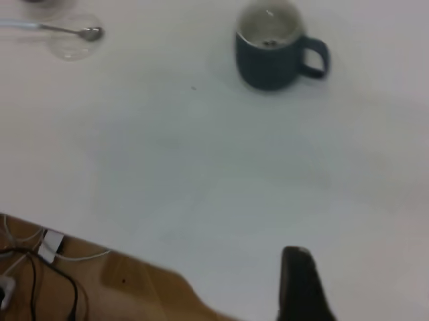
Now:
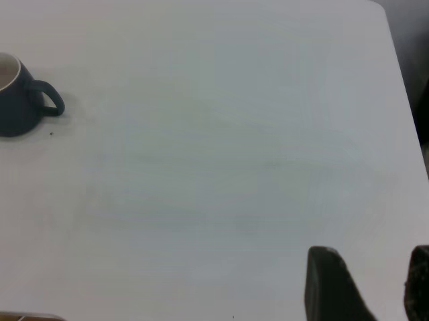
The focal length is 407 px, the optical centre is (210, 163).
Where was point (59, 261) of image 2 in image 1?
[184, 216]
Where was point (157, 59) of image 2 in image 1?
[306, 9]
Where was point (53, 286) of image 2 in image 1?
[176, 239]
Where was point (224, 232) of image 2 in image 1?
[355, 221]
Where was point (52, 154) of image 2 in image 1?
[186, 105]
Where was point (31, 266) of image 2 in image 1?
[158, 215]
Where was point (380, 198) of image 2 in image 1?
out of view
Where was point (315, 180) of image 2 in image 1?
out of view
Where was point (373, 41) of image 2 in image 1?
out of view
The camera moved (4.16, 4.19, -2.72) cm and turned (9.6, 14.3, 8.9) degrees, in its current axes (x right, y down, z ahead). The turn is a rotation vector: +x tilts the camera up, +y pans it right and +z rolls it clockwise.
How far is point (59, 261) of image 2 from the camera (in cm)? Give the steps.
Same point in image 1: (184, 216)
Lens distortion: small
Without the rotation = (184, 216) rotated by (-9.6, -14.3, -8.9) degrees = (90, 304)
Disparity in y = 304 - 261 = 43 px
Pixels from centre = 304 - 163 = 141 px
Depth = (focal length * move down - pixels from centre * move ahead) / disparity = (407 * 4.19 - 141 * (-2.72)) / 43 = (1705.33 - (-383.52)) / 43 = 2088.85 / 43 = 48.6 cm
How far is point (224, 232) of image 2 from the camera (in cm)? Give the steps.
Same point in image 1: (355, 221)
Lens distortion: small
Without the rotation = (355, 221) rotated by (-9.6, -14.3, -8.9) degrees = (263, 272)
Disparity in y = 272 - 232 = 40 px
Pixels from centre = 272 - 163 = 109 px
Depth = (focal length * move down - pixels from centre * move ahead) / disparity = (407 * 4.19 - 109 * (-2.72)) / 40 = (1705.33 - (-296.48)) / 40 = 2001.81 / 40 = 50.0 cm
